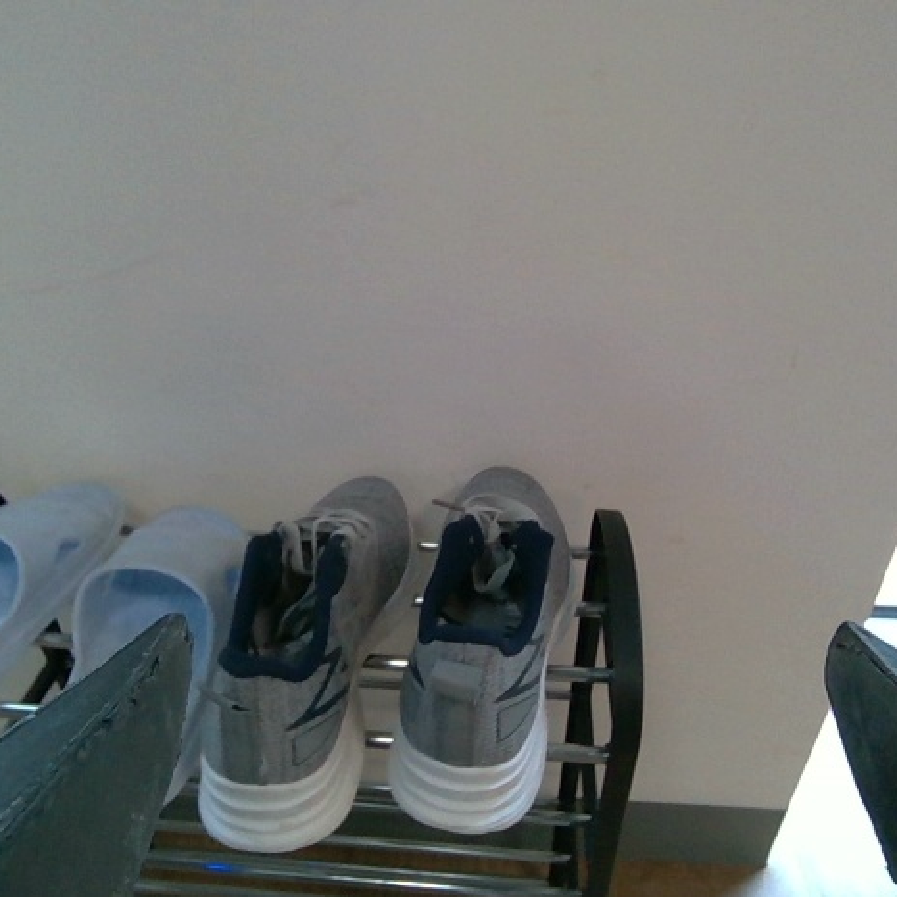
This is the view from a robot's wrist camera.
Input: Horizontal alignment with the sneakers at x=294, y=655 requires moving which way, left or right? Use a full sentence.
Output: Compared with the jaws, the sneakers at x=294, y=655 is off to the left.
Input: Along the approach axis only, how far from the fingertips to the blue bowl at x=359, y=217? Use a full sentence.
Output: I can't see the blue bowl here.
